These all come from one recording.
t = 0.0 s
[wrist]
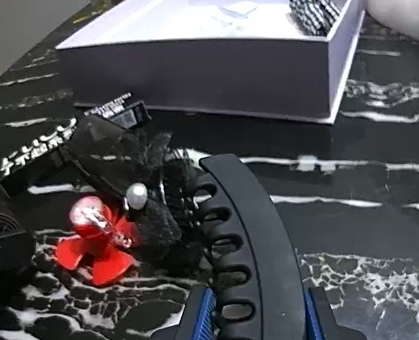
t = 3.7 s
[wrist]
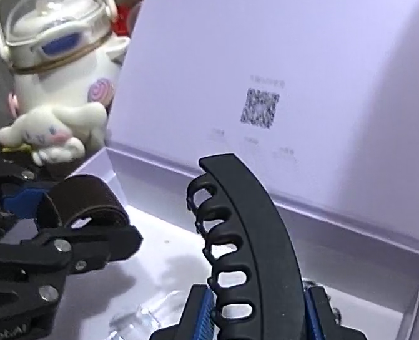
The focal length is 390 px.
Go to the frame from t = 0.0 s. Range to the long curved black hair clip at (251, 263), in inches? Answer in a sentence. The long curved black hair clip at (251, 263) sits about 4.7 inches away.
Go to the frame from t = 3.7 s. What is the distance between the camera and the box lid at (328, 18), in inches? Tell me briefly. Approximately 7.2 inches.
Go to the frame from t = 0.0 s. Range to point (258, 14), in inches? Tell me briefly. Approximately 15.7 inches.
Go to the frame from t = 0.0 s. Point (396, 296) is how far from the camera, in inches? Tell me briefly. Maybe 5.6 inches.
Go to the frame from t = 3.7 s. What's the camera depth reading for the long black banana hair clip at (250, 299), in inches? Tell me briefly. Around 4.3 inches.
